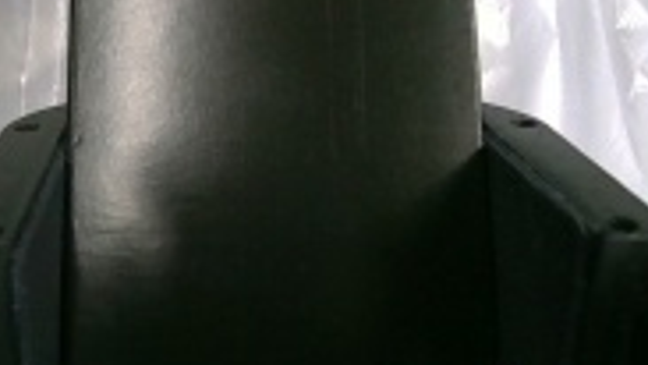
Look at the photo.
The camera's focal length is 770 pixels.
The spot at pixel (621, 260) lies at roughly 2.9 inches from the camera.
The spot at pixel (302, 341) lies at roughly 3.3 inches from the camera.
The spot at pixel (557, 331) lies at roughly 3.1 inches from the camera.
The spot at pixel (550, 228) lies at roughly 3.1 inches from the camera.
The spot at pixel (458, 44) lies at roughly 3.6 inches from the camera.
The spot at pixel (593, 285) lies at roughly 2.9 inches from the camera.
The camera sees the spot at pixel (136, 320) at a depth of 3.2 inches.
The spot at pixel (458, 44) and the spot at pixel (557, 331) are 1.3 inches apart.
